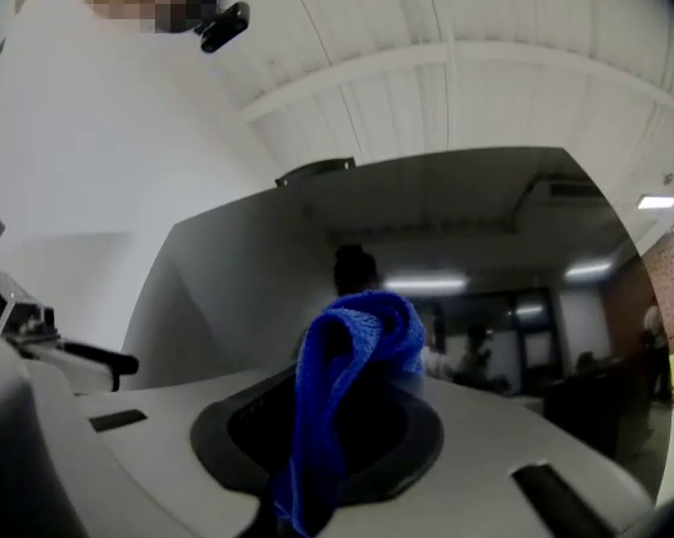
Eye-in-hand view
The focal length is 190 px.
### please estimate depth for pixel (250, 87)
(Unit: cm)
Pixel (250, 87) sits about 103.9 cm away.

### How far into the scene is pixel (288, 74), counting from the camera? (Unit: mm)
Approximately 980 mm.

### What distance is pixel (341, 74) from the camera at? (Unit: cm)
89.6 cm.

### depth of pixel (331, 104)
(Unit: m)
The camera is 1.185 m from pixel (331, 104).

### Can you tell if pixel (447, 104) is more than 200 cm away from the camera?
No

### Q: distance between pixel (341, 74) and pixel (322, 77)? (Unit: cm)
That's roughly 12.6 cm.

